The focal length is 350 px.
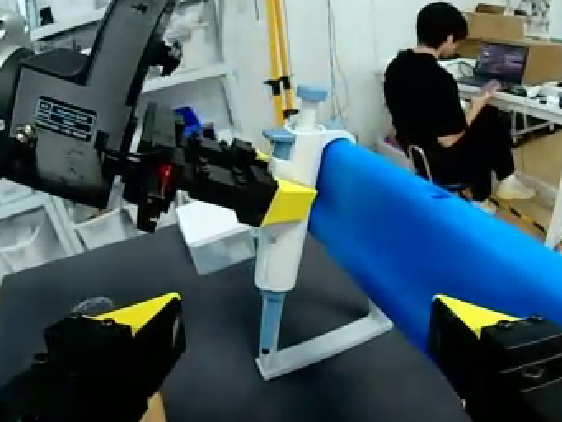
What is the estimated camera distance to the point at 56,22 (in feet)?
4.210

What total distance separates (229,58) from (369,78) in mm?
1161

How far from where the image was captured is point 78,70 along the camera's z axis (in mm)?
128

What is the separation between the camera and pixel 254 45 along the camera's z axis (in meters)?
2.137

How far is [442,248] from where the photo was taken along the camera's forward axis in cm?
12.4

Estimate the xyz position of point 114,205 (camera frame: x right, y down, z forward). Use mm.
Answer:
(-996, -16, 1915)

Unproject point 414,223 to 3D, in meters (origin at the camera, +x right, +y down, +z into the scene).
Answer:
(0.056, 0.006, 0.139)

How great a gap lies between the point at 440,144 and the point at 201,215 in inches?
47.47

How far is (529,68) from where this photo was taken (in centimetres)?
219.1

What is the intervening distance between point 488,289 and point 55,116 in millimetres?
189

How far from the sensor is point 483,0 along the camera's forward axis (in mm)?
2653

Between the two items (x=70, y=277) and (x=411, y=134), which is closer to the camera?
(x=70, y=277)

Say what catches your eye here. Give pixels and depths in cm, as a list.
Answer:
- pipette [271,262]: 23.3 cm

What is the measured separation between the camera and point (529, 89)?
129.4 centimetres

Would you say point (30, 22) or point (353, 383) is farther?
point (30, 22)

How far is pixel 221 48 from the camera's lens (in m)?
2.004

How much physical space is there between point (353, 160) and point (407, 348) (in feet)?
0.904

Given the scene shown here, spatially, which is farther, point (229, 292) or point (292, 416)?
point (229, 292)
